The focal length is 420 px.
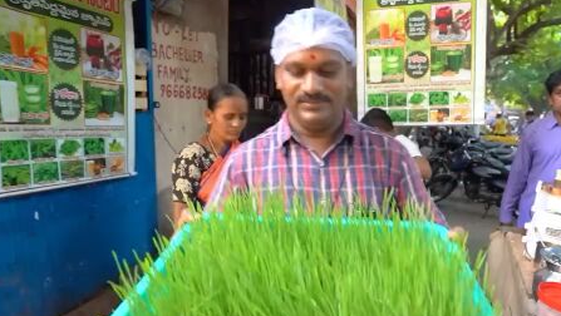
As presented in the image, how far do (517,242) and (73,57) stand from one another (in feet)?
8.61

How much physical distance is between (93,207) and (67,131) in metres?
0.53

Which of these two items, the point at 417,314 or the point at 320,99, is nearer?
the point at 417,314

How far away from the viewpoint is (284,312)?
624mm

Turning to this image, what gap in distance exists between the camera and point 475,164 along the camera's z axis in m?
6.42

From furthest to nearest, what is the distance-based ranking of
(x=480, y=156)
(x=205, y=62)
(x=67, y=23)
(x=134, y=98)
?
(x=480, y=156)
(x=205, y=62)
(x=134, y=98)
(x=67, y=23)

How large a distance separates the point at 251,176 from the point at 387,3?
1.77 metres

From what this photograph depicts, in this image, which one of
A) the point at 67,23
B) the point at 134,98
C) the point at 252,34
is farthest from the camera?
the point at 252,34

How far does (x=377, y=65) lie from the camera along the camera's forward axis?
2648 mm

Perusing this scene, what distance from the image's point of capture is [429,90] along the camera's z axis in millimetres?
2552

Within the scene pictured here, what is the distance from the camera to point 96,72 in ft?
8.59

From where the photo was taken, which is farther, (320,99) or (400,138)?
(400,138)

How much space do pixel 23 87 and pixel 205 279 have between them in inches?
74.8

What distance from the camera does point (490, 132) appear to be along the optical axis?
14.1 metres

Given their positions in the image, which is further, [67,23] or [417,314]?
[67,23]

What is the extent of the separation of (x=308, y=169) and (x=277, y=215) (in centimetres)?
44

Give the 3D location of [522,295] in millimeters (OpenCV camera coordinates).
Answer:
(995, 564, 1646)

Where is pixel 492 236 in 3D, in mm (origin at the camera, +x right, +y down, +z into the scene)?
(1336, 493, 2552)

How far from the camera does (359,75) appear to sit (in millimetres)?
2706

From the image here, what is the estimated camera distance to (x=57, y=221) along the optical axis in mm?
2444

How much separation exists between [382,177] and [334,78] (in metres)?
0.36

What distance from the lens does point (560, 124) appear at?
2685mm

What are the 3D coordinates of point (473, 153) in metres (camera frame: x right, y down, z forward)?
(3.18, -0.07, 6.75)
